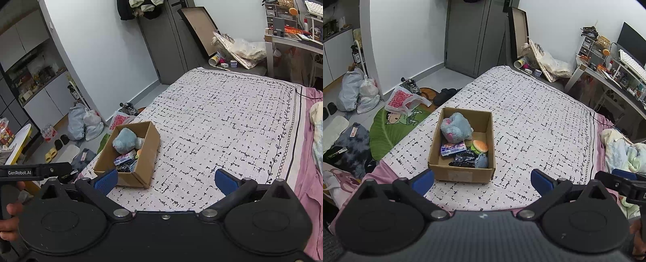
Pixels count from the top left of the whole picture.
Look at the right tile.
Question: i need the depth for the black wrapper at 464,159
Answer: About 39.5 centimetres.

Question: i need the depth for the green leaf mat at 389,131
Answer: About 96.0 centimetres.

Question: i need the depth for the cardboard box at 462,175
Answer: About 33.4 centimetres.

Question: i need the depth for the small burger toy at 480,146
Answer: About 41.1 centimetres.

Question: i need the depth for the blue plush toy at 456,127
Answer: About 38.3 centimetres.

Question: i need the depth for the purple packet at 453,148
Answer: About 40.0 centimetres.

